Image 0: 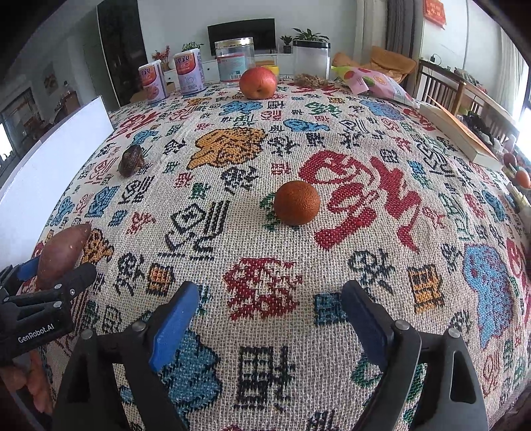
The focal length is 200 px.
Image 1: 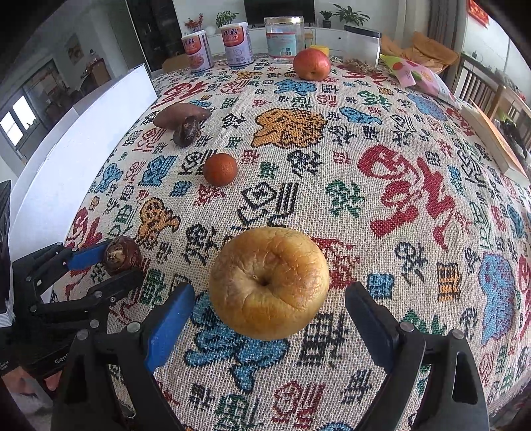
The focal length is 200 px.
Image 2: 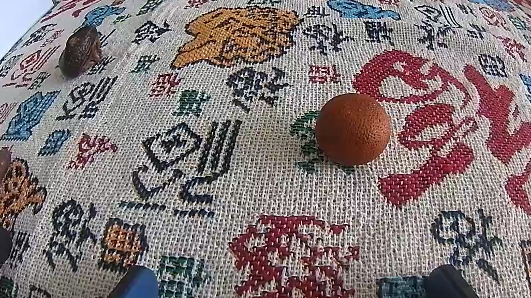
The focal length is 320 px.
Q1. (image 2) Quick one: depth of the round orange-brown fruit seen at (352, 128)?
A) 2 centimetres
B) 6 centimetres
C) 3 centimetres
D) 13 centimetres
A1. D)

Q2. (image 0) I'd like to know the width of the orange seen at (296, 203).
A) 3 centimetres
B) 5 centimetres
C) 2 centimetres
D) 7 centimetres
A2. A)

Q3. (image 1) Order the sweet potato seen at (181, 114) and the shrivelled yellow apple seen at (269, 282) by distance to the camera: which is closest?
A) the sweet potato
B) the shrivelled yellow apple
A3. B)

